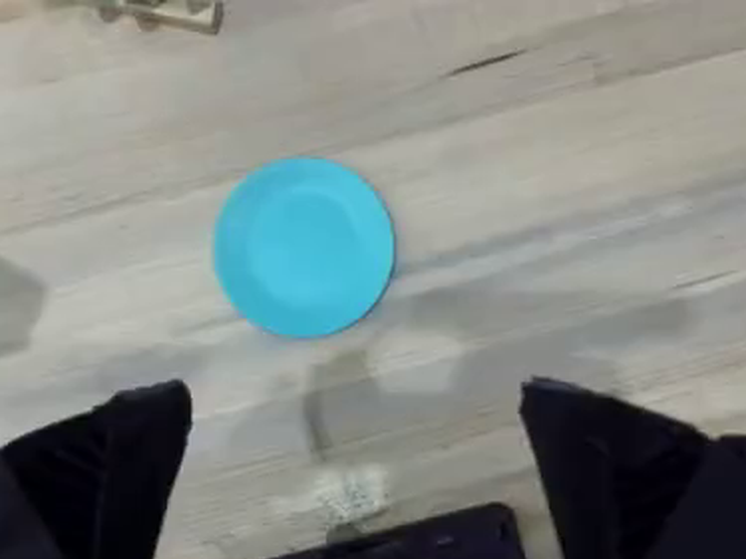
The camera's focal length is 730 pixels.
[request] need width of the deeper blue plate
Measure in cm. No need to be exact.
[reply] 11
